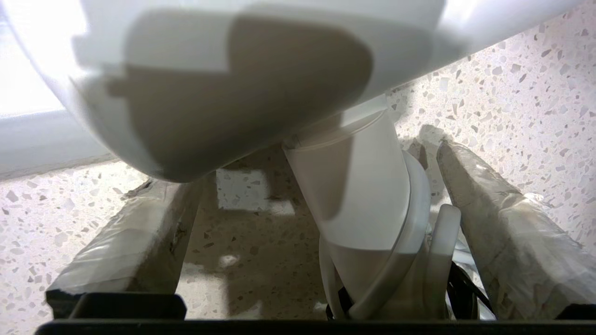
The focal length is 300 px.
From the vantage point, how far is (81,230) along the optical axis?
5.21 inches

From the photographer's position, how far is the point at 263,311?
0.17 meters

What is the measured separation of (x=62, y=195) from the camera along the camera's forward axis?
127 millimetres

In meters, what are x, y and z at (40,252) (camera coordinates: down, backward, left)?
(0.038, -0.132, 0.115)

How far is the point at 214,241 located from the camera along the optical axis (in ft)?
0.48

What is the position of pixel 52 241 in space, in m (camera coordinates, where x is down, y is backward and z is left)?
(0.032, -0.131, 0.109)

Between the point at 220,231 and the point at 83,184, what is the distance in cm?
6.2

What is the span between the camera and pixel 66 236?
13.2 centimetres

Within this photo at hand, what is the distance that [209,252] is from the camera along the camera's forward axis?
147 mm

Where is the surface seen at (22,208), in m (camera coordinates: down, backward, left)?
(0.017, -0.125, 0.117)

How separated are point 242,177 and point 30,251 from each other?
0.10m

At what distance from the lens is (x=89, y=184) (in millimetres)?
127

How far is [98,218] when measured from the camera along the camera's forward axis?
132 millimetres

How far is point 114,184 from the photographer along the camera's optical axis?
129 millimetres
